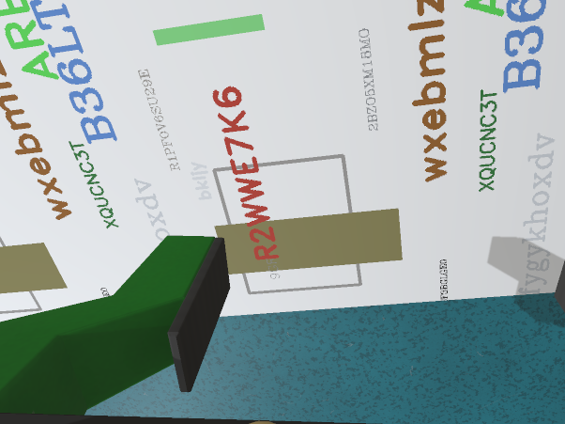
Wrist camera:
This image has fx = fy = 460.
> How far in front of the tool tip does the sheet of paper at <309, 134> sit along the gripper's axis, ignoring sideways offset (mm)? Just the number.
91
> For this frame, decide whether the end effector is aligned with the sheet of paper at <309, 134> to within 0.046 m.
Yes.
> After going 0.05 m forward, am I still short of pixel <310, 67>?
Yes.
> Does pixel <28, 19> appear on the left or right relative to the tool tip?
left
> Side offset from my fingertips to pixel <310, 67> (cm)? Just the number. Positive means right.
-2.2
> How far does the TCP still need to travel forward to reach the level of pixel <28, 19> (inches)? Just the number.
3.7
